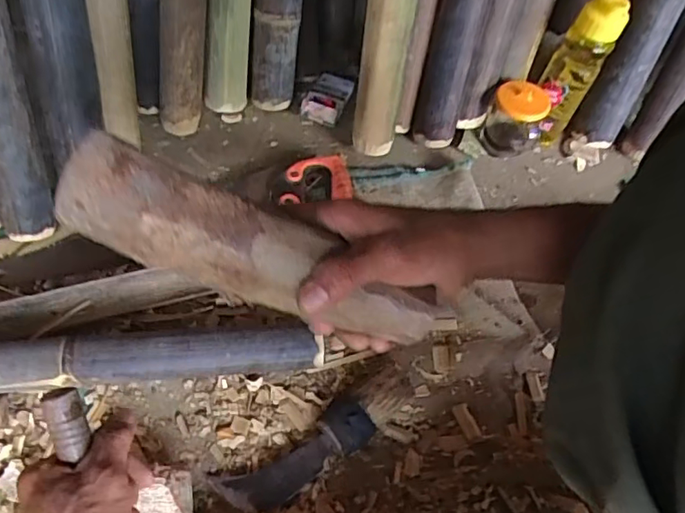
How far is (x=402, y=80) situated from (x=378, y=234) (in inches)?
21.15

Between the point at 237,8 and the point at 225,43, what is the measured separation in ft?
0.20

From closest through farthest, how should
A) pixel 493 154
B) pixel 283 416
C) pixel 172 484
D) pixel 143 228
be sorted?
pixel 143 228 → pixel 172 484 → pixel 283 416 → pixel 493 154

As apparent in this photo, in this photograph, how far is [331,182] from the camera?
2.629ft

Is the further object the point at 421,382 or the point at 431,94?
the point at 431,94

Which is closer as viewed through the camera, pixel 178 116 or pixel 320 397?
pixel 320 397

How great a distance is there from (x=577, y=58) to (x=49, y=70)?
69.0 cm

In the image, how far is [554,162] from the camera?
93.3 centimetres

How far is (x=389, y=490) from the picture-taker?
571 mm

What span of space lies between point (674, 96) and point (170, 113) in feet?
2.43

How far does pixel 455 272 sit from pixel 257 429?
320mm

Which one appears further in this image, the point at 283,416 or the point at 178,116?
the point at 178,116

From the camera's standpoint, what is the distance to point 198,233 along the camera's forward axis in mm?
333

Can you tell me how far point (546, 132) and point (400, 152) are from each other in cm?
22.7

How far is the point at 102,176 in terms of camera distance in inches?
12.77

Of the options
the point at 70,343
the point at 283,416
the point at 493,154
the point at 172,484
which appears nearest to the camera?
the point at 172,484

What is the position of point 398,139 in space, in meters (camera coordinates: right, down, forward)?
(0.080, -0.174, 0.888)

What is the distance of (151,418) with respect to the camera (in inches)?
22.56

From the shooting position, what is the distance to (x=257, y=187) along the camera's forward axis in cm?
76.2

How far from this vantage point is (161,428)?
568 mm

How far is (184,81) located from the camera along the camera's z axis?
773mm

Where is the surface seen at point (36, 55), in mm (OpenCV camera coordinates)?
(-341, -223, 606)

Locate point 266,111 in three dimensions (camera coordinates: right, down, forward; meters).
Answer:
(-0.122, -0.220, 0.873)
